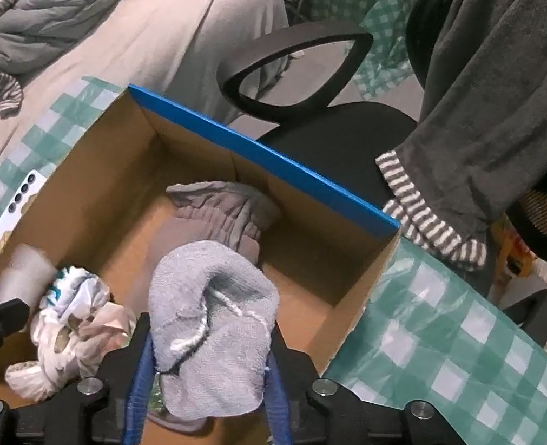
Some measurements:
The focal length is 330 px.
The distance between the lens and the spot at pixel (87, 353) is twenty-one centimetres.
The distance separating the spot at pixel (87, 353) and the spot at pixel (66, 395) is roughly nineteen centimetres.
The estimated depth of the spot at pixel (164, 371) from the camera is ten centimetres.
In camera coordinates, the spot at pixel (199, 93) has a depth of ninety-two centimetres.
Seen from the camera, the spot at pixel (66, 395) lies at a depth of six centimetres.
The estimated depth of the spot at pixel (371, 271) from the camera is twenty centimetres.
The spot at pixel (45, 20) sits sixty-four centimetres from the camera.
